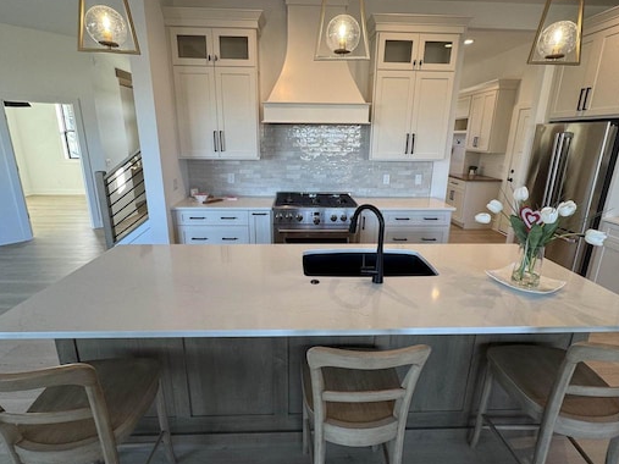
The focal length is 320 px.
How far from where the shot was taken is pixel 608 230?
112 inches

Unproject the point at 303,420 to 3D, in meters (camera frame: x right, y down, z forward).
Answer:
(-0.03, 0.95, 1.66)

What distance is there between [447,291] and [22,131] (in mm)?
9711

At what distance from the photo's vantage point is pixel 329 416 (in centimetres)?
123

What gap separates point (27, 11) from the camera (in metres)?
3.66

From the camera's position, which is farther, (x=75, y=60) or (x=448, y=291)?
(x=75, y=60)

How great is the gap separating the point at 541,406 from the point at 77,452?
1.72 m

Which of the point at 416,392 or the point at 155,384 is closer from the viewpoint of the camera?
the point at 155,384

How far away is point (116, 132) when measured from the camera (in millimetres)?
5762

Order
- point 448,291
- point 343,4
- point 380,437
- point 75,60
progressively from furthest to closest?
point 75,60
point 343,4
point 448,291
point 380,437

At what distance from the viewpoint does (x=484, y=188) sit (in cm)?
550

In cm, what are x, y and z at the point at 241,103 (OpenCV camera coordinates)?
(-70, -133, 321)

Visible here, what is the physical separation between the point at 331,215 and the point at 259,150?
3.61ft

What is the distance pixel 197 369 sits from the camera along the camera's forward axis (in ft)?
5.29

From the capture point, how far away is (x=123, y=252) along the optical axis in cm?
195

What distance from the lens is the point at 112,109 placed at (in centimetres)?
567

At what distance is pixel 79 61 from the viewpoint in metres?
4.88

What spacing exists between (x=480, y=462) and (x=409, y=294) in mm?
983

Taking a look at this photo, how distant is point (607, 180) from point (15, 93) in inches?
279

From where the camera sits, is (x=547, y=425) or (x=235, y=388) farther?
(x=235, y=388)

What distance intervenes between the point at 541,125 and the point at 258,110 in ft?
10.3

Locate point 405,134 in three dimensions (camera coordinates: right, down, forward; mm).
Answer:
(1031, -1045, 3356)

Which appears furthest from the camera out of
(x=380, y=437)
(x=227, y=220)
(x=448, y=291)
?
(x=227, y=220)
